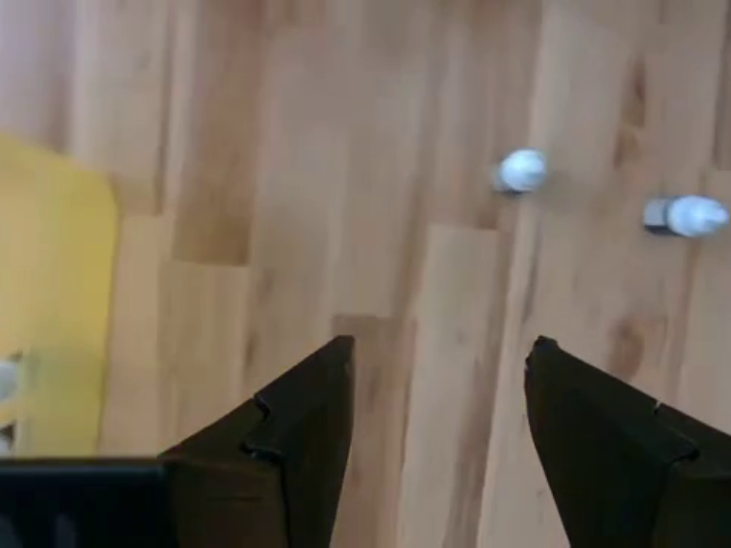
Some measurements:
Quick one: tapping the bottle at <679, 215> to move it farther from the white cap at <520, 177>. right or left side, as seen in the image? left
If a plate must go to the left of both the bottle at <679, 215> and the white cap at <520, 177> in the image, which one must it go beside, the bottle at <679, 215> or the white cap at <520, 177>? the white cap
